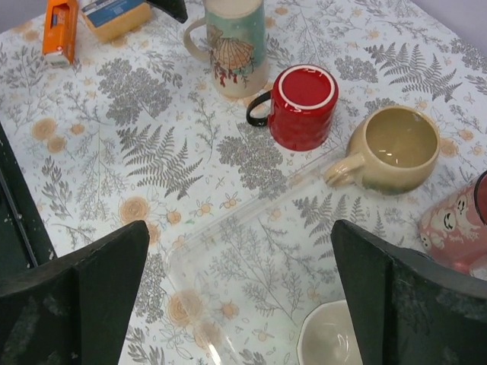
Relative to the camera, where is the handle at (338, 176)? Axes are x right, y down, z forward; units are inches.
(4.4, -0.4, 14.9)
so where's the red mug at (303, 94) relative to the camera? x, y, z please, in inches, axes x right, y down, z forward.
(3.0, -4.5, 16.0)
